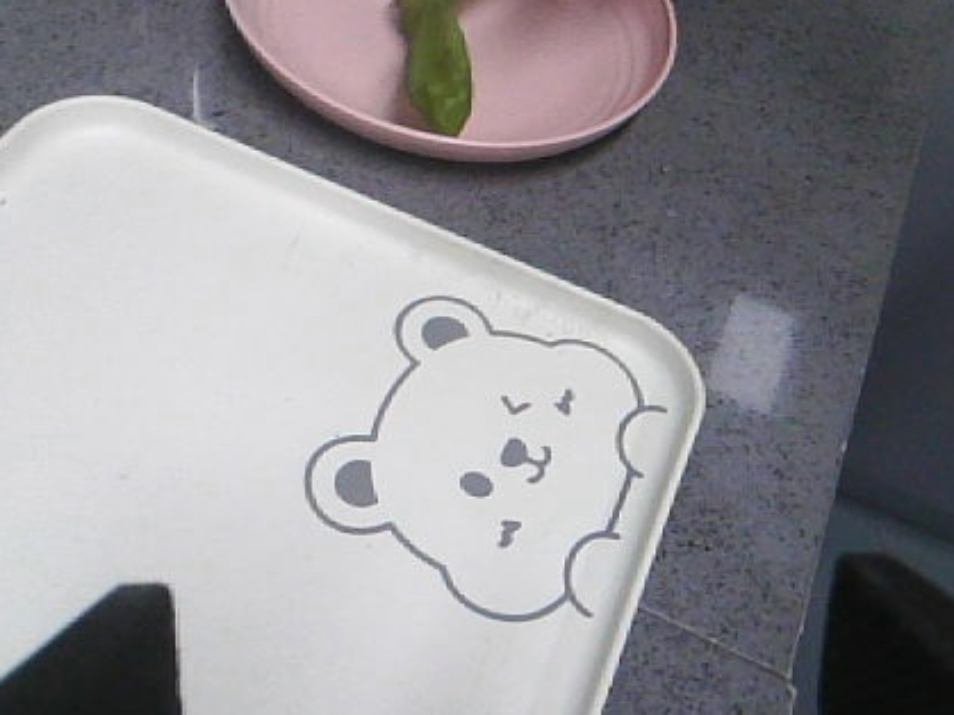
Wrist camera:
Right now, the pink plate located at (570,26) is 44.5 cm from the gripper tips.
